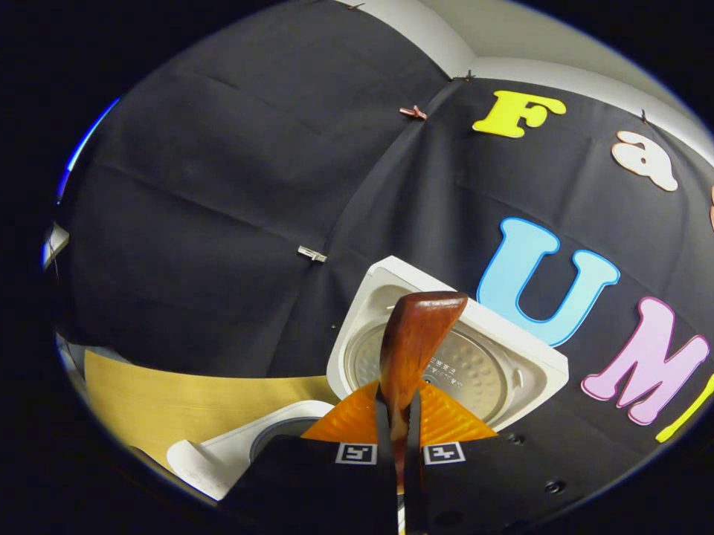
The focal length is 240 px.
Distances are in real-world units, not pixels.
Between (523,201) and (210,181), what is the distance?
0.976 metres

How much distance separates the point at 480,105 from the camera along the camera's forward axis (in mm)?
543

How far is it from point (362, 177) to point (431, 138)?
273mm

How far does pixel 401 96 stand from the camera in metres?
0.693

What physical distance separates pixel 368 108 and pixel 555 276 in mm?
871

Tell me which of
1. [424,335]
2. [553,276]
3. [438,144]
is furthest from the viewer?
[438,144]

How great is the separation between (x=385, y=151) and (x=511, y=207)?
0.470m

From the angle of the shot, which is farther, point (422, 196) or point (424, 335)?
point (422, 196)

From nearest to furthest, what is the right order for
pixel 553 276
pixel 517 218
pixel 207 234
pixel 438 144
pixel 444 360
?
pixel 444 360 < pixel 553 276 < pixel 517 218 < pixel 438 144 < pixel 207 234

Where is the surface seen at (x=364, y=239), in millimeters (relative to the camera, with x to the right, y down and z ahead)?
(20, -92, 695)

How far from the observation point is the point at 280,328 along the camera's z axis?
2.690 feet

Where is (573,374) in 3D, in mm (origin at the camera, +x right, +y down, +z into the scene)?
(474, 281, 315)

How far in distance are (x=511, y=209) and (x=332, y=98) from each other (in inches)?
30.04

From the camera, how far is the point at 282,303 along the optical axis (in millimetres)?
813

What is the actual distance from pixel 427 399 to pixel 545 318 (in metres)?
0.495

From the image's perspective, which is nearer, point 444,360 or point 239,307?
point 444,360

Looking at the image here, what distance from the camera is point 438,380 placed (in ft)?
0.675

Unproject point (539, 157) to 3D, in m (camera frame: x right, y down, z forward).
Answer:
(0.478, -0.355, 0.440)

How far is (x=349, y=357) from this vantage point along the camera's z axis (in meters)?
0.246

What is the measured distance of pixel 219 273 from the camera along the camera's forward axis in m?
0.800

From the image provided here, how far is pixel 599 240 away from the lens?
33.5cm

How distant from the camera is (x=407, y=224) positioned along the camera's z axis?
24.63 inches

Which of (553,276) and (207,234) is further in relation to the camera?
(207,234)
